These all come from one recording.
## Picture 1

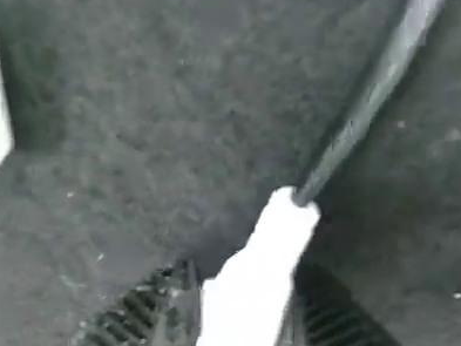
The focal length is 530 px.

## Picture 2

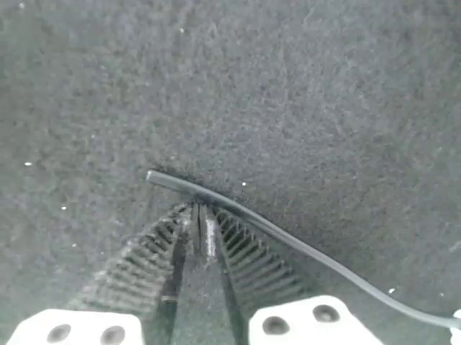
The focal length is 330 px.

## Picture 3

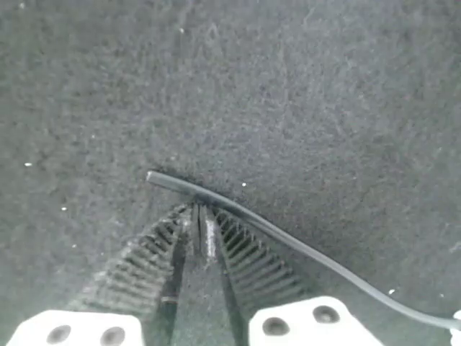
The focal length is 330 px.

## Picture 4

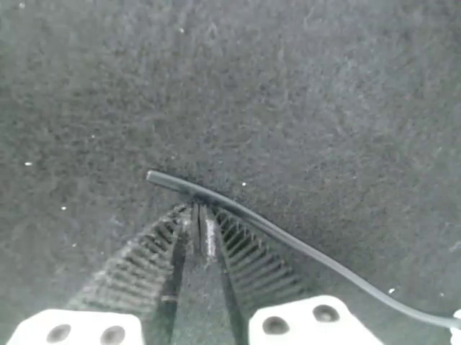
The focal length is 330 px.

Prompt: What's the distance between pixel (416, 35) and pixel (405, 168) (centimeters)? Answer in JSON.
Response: {"result_cm": 4.5}

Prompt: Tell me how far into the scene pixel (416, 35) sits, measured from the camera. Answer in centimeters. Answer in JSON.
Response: {"result_cm": 10.3}

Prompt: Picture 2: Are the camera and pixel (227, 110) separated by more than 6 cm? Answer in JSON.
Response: {"result": true}

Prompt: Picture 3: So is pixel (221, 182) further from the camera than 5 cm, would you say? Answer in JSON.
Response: {"result": true}

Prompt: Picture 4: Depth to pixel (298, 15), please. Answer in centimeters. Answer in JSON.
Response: {"result_cm": 9.9}

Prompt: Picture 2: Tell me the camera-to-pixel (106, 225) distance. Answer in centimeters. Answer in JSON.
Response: {"result_cm": 12.0}

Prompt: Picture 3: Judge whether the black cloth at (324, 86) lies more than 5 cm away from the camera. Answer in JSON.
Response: {"result": true}

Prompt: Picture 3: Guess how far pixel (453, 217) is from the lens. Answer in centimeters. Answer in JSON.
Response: {"result_cm": 12.6}

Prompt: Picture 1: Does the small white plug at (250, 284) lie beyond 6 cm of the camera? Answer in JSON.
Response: {"result": true}

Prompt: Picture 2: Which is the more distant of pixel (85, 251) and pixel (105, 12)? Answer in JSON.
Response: {"result": "pixel (85, 251)"}

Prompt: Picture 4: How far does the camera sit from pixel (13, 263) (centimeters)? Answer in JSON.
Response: {"result_cm": 12.2}

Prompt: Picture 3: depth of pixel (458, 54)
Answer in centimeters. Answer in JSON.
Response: {"result_cm": 10.6}

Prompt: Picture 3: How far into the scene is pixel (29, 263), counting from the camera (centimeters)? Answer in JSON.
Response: {"result_cm": 12.3}

